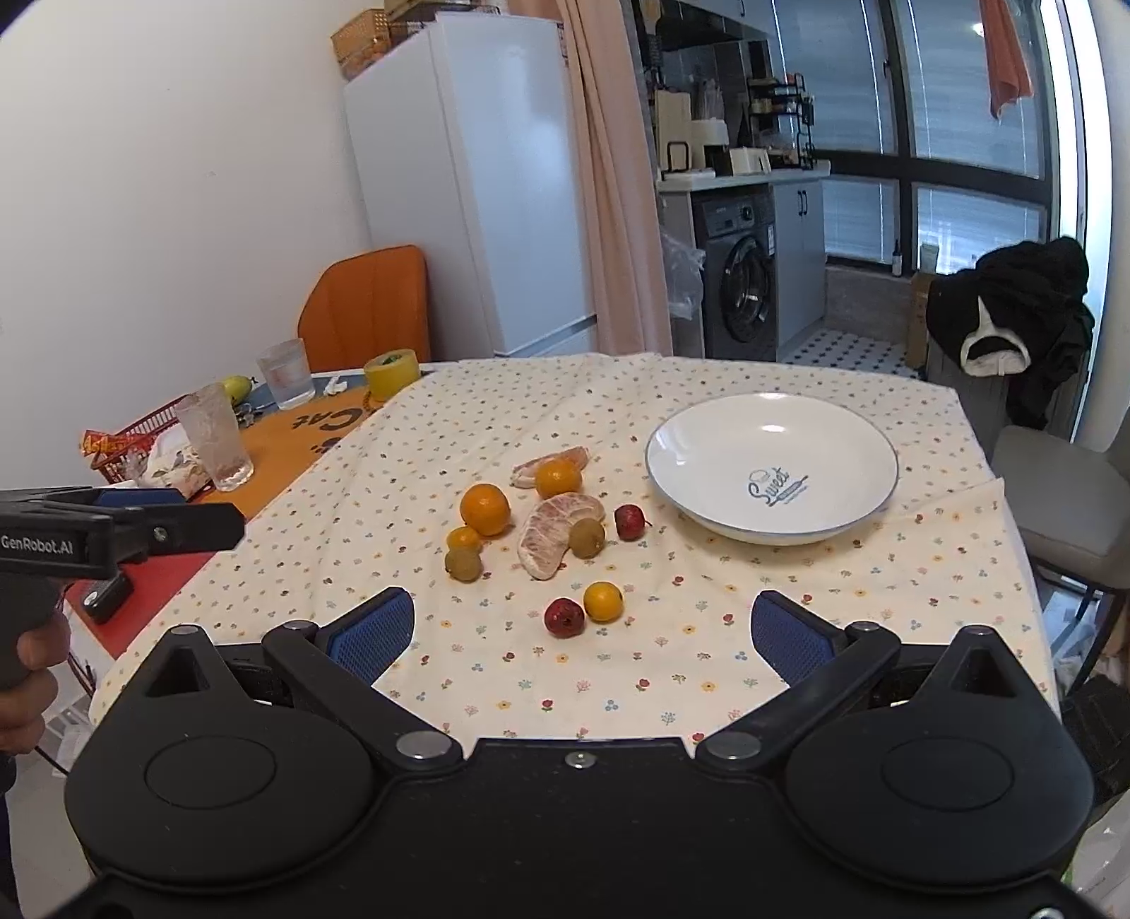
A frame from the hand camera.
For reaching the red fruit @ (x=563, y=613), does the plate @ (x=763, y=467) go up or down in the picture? down
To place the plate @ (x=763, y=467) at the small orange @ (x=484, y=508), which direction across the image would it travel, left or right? left
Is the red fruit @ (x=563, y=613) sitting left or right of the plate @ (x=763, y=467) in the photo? left
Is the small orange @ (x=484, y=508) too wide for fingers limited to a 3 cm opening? yep
